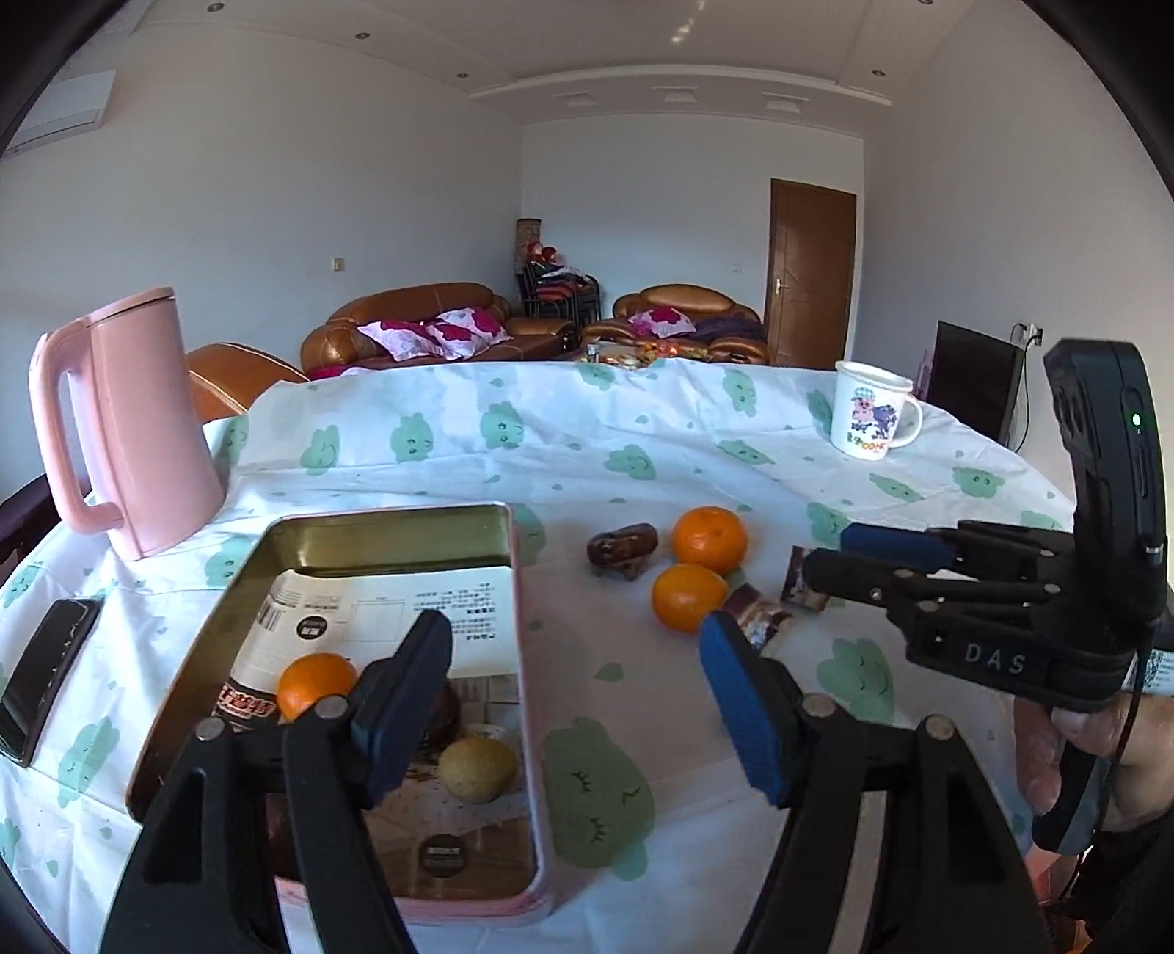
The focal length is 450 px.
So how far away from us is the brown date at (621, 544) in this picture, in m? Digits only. 0.250
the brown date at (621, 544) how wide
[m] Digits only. 0.040
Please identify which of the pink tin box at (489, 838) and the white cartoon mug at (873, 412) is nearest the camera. pink tin box
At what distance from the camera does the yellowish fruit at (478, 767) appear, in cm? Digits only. 13.0
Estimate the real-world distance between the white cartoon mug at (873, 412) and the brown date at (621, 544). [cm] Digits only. 35.9
